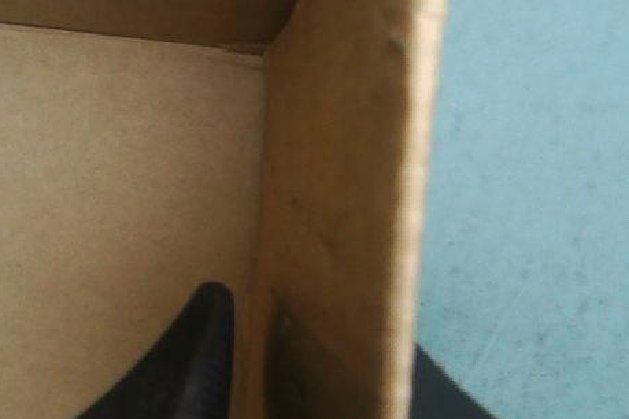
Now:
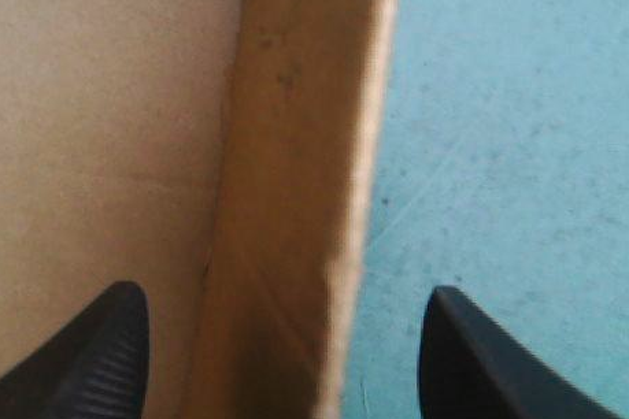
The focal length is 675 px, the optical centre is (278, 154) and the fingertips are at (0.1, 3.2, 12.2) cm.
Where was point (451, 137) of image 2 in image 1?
[490, 321]
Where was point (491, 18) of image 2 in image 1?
[517, 189]
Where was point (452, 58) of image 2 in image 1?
[480, 234]
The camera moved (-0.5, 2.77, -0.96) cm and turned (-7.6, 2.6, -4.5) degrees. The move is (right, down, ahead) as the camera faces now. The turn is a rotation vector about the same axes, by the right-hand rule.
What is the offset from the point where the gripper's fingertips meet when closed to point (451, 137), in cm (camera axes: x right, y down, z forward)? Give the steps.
Same point in image 1: (490, 321)
Lens distortion: small
Corrected for the turn = (490, 321) rotated by (7.6, -2.6, 4.5) degrees = (442, 241)
Shift in y = 241 - 137 = 104 px
Pixels from centre = 241 - 154 = 87 px
Depth = (focal length * move down - pixels from centre * move ahead) / shift = (675 * 2.77 - 87 * (-0.96)) / 104 = (1869.75 - (-83.52)) / 104 = 1953.27 / 104 = 18.8 cm
Right of the camera = (x - centre x) * depth / focal length = (451 - 278) * 18.8 / 675 = 4.8 cm
Down from the camera = (y - centre y) * depth / focal length = (137 - 154) * 18.8 / 675 = -0.5 cm
Offset = (right, down, depth) - fingertips = (4.8, -0.5, 18.8) - (0.1, 3.2, 12.2) = (4.7, -3.7, 6.6) cm
Would the fingertips close on that exact spot? no
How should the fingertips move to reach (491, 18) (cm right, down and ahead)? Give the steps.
Same point in image 1: (517, 189)
Lens distortion: small
Corrected for the turn = (517, 189) rotated by (7.6, -2.6, 4.5) degrees = (483, 117)
Shift in y = 117 - 18 = 99 px
Pixels from centre = 117 - 154 = -37 px
Depth = (focal length * move down - pixels from centre * move ahead) / shift = (675 * 2.77 - (-37) * (-0.96)) / 99 = (1869.75 - 35.52) / 99 = 1834.23 / 99 = 18.5 cm
Right of the camera = (x - centre x) * depth / focal length = (491 - 278) * 18.5 / 675 = 5.8 cm
Down from the camera = (y - centre y) * depth / focal length = (18 - 154) * 18.5 / 675 = -3.7 cm
Offset = (right, down, depth) - fingertips = (5.8, -3.7, 18.5) - (0.1, 3.2, 12.2) = (5.7, -6.9, 6.3) cm
Would the fingertips close on that exact spot? no
